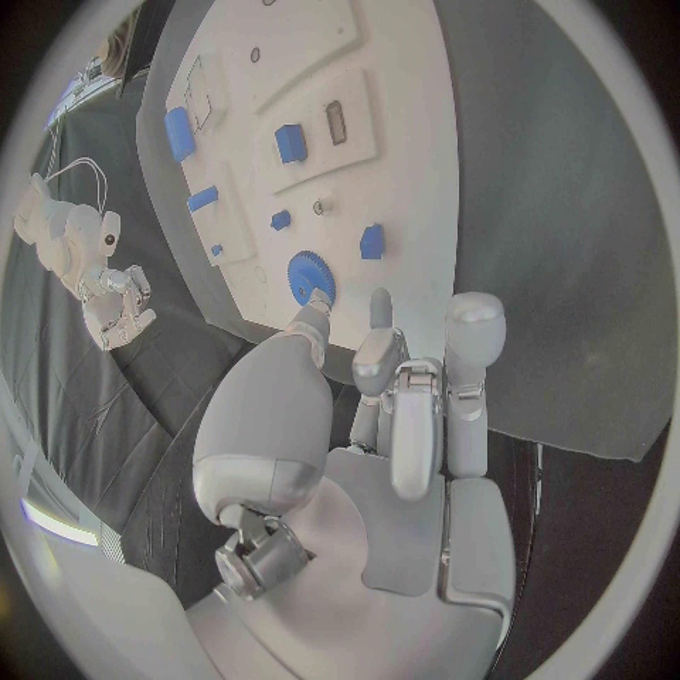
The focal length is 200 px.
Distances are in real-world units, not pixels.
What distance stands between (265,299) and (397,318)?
19.9 cm

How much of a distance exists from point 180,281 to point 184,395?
0.529 m

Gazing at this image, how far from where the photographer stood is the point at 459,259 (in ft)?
0.408

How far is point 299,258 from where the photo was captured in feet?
0.599

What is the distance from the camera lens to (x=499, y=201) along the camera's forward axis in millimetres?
88

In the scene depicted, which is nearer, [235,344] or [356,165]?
[356,165]

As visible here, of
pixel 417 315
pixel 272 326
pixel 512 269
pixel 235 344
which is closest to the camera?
pixel 512 269

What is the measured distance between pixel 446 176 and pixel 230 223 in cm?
24.6

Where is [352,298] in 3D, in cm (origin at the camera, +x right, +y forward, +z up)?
(0.9, 19.1, 3.4)

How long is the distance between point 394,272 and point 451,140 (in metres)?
0.091

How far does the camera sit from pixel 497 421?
178mm

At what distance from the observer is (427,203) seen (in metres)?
0.111

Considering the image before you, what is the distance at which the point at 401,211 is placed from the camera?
4.86 inches

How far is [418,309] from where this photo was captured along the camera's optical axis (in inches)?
6.25

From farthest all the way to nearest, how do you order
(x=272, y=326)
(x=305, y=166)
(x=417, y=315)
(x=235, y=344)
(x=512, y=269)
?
(x=235, y=344), (x=272, y=326), (x=417, y=315), (x=305, y=166), (x=512, y=269)

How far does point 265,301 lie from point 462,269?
260mm

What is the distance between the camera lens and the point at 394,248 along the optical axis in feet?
0.465

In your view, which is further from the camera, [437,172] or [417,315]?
[417,315]

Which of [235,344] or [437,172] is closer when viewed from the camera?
[437,172]

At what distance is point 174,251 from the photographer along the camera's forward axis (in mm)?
445

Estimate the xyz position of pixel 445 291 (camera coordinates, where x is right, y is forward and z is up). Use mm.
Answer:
(81, 137, 31)

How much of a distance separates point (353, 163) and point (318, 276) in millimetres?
89

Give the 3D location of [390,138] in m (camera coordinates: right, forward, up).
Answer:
(0.031, 0.098, 0.106)
